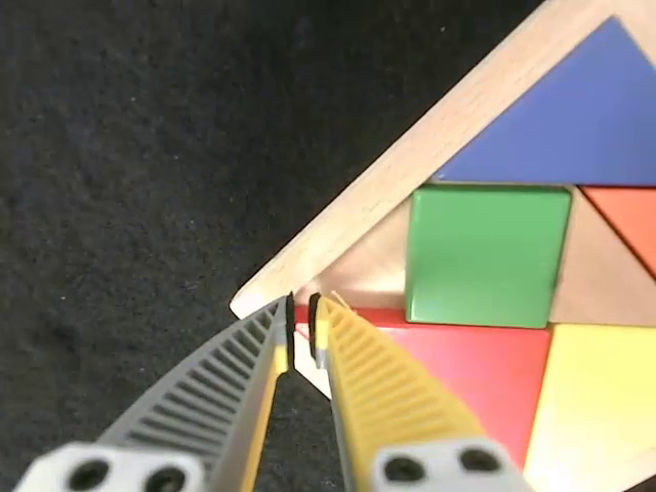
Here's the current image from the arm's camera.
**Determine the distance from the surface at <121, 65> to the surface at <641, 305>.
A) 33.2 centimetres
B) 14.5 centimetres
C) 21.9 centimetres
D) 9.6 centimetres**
B

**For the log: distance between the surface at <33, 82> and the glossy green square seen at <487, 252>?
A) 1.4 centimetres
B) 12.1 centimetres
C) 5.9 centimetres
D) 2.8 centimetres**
B

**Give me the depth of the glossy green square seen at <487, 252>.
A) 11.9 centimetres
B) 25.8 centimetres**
A

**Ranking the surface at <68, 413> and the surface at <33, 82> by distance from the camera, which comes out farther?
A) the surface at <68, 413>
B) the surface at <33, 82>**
A

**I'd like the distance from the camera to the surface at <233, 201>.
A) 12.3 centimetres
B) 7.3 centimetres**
A

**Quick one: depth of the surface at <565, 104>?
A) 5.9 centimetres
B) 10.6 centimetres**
B

